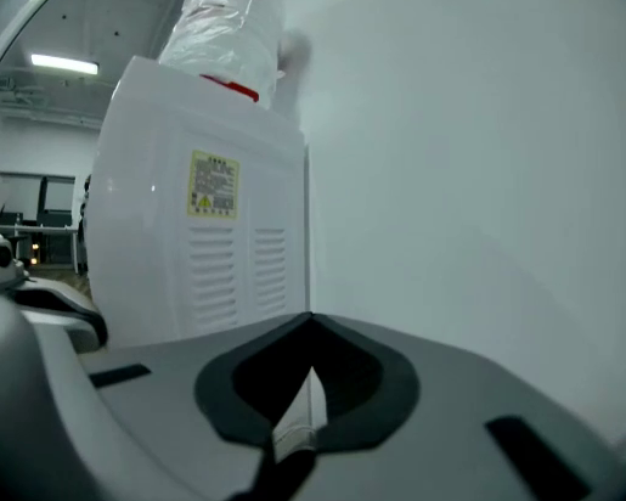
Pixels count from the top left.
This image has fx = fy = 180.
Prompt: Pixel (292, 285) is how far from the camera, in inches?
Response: I'd estimate 11.5in.

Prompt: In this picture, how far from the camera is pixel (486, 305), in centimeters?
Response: 14.4cm or so.

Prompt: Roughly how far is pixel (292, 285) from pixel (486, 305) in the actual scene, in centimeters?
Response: Somewhere around 25.6cm.

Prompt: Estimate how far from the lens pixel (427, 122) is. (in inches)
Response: About 6.2in from the camera.

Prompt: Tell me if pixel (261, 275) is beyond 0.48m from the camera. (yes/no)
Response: no

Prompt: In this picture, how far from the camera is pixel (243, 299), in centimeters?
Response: 22.9cm, roughly.

